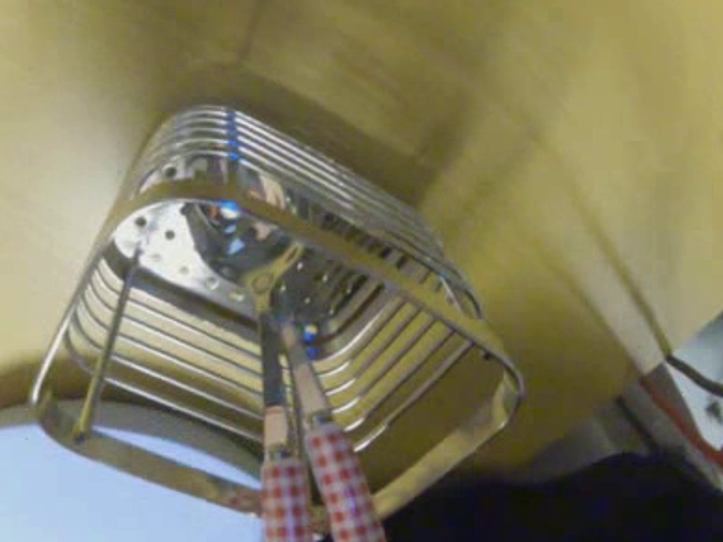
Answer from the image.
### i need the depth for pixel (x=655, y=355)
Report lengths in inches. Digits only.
11.1

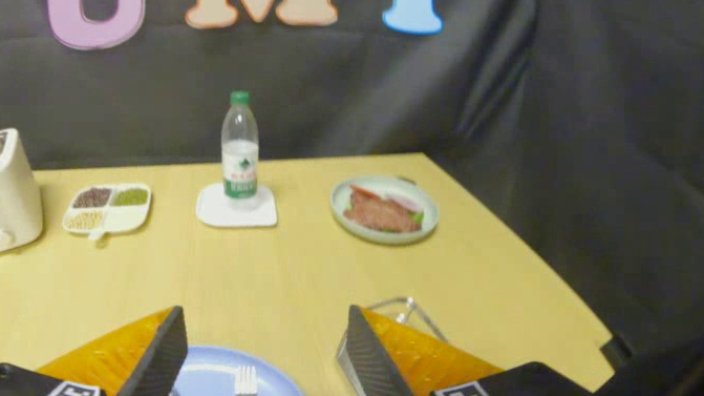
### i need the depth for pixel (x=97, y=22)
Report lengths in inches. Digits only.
19.8

